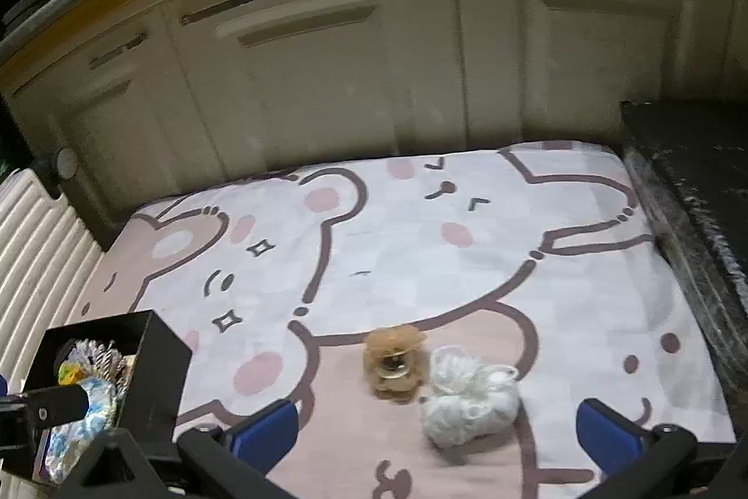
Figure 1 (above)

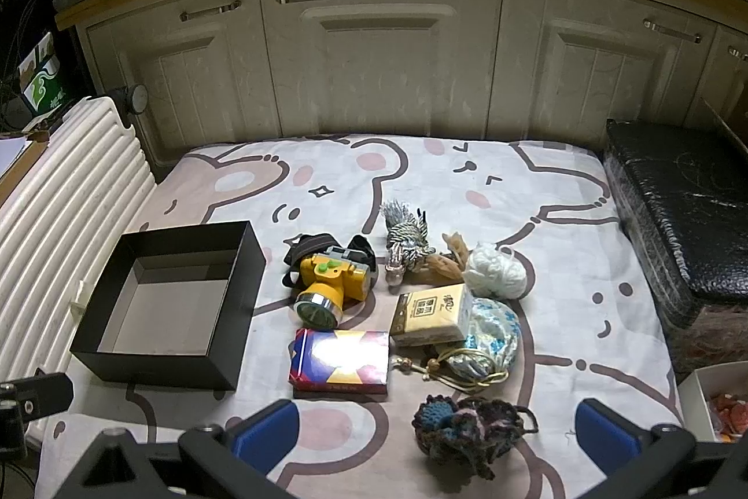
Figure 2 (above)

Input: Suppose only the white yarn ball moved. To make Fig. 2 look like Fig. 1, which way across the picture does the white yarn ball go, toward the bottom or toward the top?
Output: Toward the bottom.
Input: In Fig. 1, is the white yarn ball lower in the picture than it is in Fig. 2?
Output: Yes.
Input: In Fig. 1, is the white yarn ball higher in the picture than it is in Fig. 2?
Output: No.
